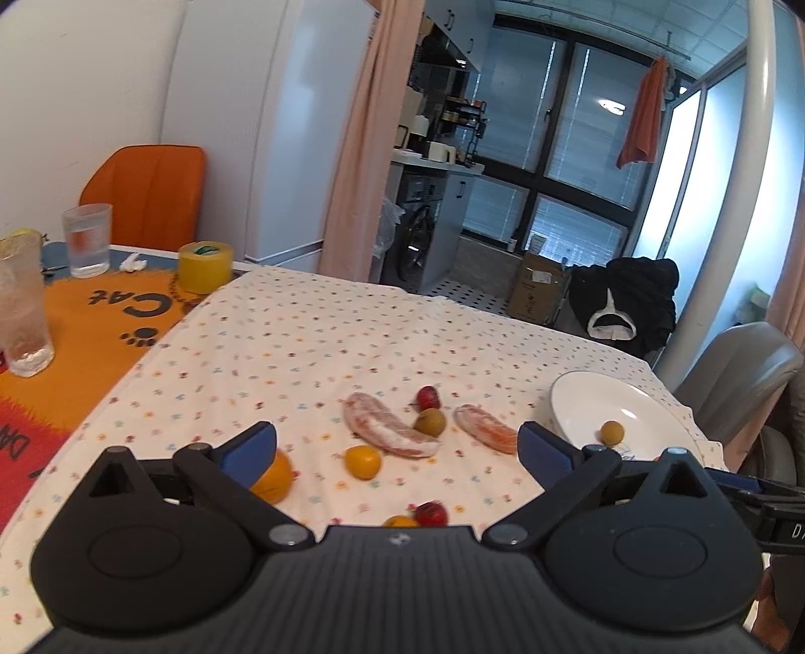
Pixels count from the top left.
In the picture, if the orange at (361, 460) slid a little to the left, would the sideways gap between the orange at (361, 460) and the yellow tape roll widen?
no
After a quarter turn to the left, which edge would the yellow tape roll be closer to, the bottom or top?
bottom
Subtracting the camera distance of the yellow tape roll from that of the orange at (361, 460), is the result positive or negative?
negative
